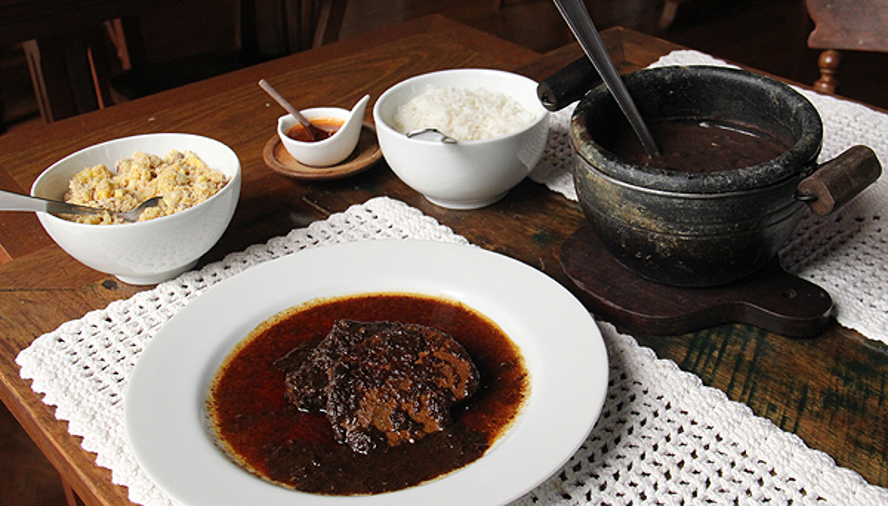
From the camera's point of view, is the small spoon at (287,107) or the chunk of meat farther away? small spoon
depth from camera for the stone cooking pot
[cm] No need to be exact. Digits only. 73
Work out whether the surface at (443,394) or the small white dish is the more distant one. small white dish
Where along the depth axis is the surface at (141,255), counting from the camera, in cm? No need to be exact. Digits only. 80
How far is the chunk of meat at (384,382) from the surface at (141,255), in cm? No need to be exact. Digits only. 22
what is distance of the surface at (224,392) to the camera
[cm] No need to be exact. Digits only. 72
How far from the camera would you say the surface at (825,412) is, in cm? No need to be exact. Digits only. 72
